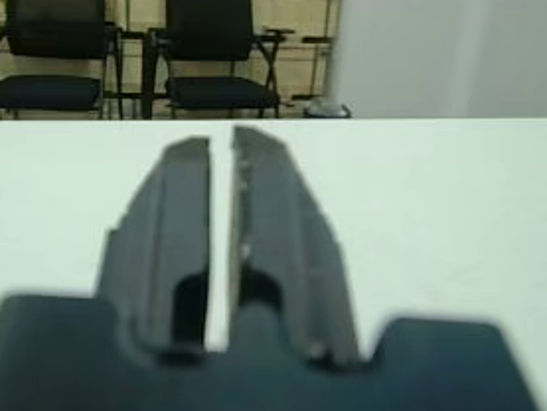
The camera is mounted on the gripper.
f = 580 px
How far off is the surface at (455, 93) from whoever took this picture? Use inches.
Approximately 114.2 in.
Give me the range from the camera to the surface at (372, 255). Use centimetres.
Approximately 36.9 cm.
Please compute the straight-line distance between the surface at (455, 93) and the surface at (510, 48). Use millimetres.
Approximately 313 mm.
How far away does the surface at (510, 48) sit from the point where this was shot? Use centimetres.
Approximately 285.2 cm.
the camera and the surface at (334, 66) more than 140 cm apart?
Yes.
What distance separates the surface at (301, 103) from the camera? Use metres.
Approximately 2.990 m.
